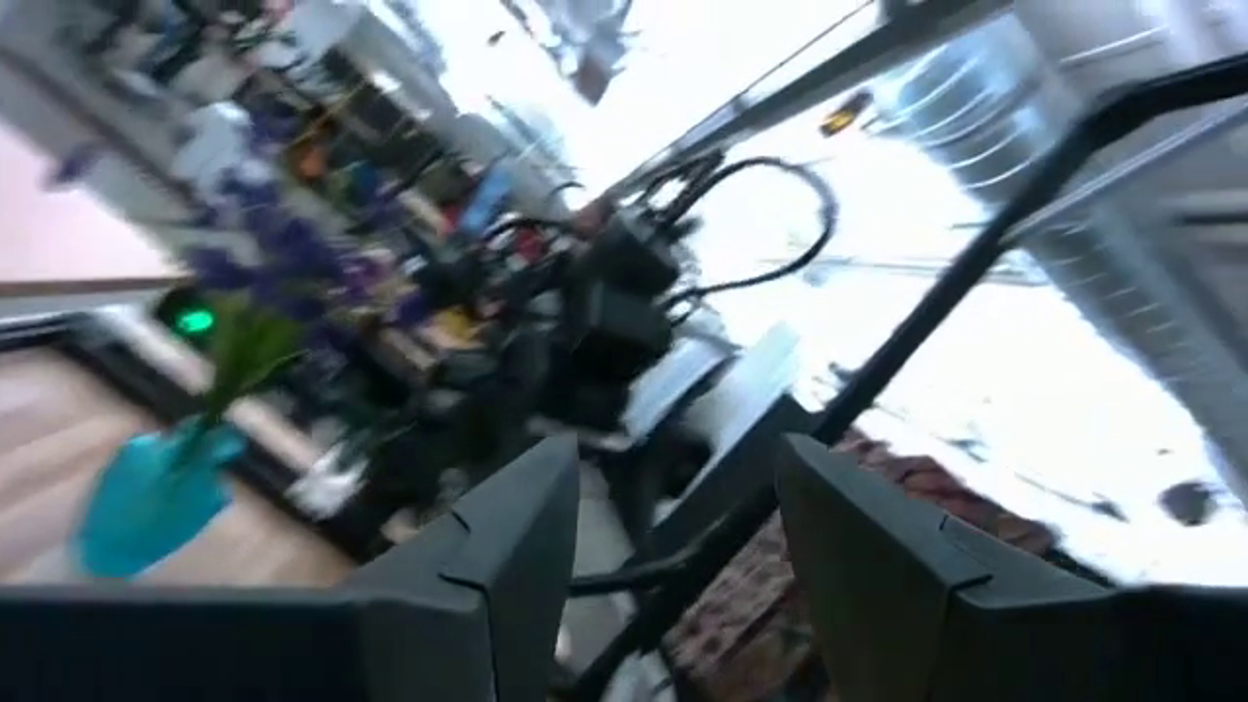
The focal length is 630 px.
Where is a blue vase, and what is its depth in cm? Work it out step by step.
Location: (158, 498)
Edge pixels: (116, 455), (196, 535)
Apparent size = √((196 − 116)² + (535 − 455)²) = 113 px
Physical size ≈ 8.2 cm
Distance = focal length × physical size ÷ apparent size = 630 × 8.2 ÷ 113 = 45.7 cm
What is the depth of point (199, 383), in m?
0.76
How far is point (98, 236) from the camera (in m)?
0.89
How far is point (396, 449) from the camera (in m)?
0.71
